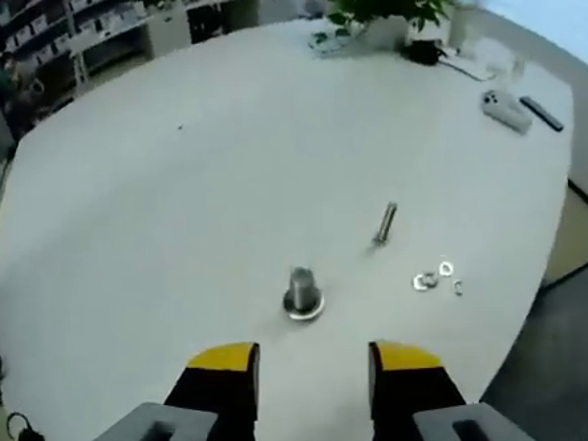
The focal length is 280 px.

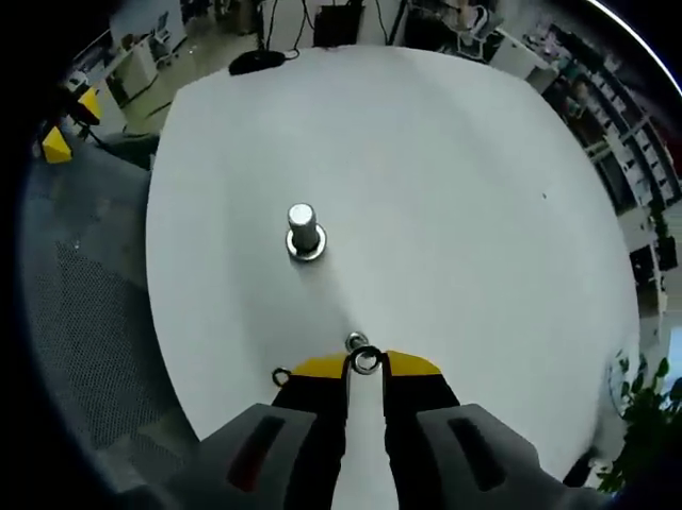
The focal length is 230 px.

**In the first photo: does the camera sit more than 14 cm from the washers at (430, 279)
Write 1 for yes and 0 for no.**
1

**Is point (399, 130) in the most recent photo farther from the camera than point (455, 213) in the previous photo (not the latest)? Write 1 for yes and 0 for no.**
0

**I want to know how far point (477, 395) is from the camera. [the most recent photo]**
18.4 cm

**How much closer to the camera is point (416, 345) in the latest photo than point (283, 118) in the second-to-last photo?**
27.7 cm

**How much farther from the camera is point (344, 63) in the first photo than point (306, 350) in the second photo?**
47.5 cm

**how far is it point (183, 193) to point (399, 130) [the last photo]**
28.4 cm

